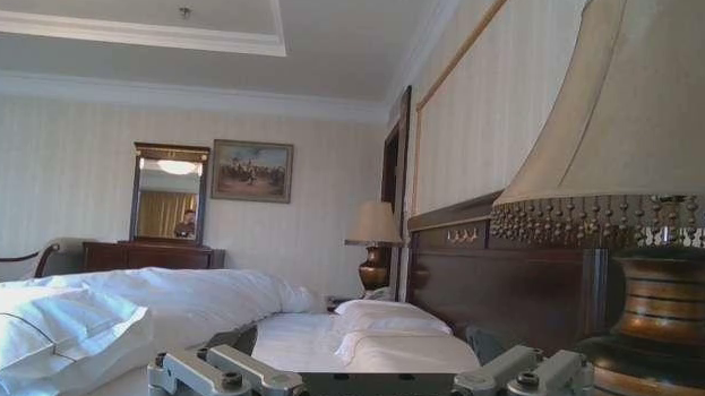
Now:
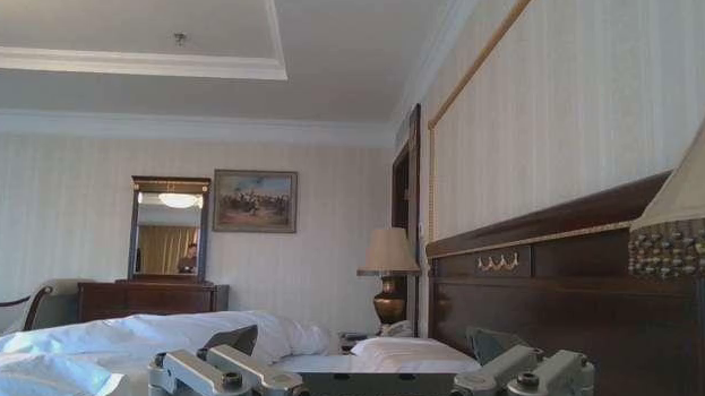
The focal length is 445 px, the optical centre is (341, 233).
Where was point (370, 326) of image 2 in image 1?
[354, 291]
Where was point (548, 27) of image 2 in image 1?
[514, 31]
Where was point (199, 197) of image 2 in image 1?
[198, 165]
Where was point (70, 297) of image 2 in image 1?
[76, 255]
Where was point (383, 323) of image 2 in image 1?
[366, 288]
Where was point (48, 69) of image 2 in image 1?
[55, 36]
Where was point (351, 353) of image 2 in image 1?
[335, 313]
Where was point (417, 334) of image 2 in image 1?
[396, 299]
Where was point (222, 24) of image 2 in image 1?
[225, 0]
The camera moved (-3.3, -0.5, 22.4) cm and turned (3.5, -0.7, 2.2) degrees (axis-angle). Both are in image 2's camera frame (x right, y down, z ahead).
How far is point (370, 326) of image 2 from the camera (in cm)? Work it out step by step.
In image 1: (354, 291)
Lens distortion: small
Without the rotation = (354, 291) rotated by (-3.5, 0.7, -2.2) degrees = (362, 318)
Disparity in x = 362 - 370 = -8 px, too small to triangulate
Depth by eye ~ 398.5 cm
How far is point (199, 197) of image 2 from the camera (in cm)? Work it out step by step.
In image 1: (198, 165)
Lens distortion: small
Without the rotation = (198, 165) rotated by (-3.5, 0.7, -2.2) degrees = (203, 198)
Disparity in x = 203 - 199 = 4 px, too small to triangulate
Depth by eye ~ 401.3 cm
